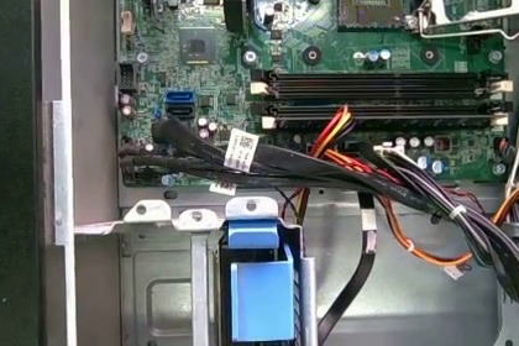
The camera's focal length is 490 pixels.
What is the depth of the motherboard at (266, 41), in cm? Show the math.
True size ≈ 24.3 cm
Opposite edges: (119, 41), (503, 41)
Size in pixels = 503 − 119 = 384 px
Distance = focal length × true size / size in pixels = 490 × 24.3 / 384 = 31.0 cm
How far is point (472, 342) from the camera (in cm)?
32.9
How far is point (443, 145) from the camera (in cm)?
30.4
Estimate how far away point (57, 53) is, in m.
0.150
